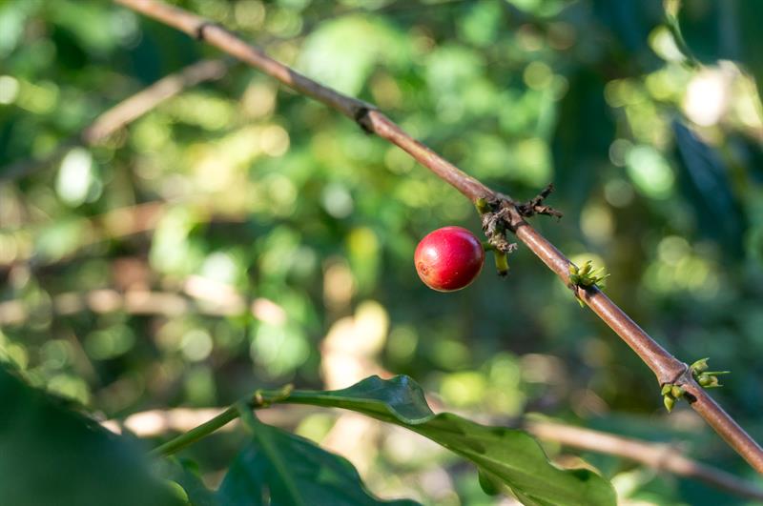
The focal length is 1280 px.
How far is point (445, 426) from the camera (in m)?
0.236
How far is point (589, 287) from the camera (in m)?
0.230
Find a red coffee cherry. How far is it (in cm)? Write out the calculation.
Position in the image: (449, 258)
Endpoints: (417, 272), (482, 245)
Size in pixels = sqrt((482 - 417)**2 + (272 - 245)**2) = 70 px
Physical size ~ 1.4 cm
Depth = focal length * physical size / size in pixels = 1280 * 1.4 / 70 = 25.6 cm
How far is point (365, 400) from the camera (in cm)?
24.5
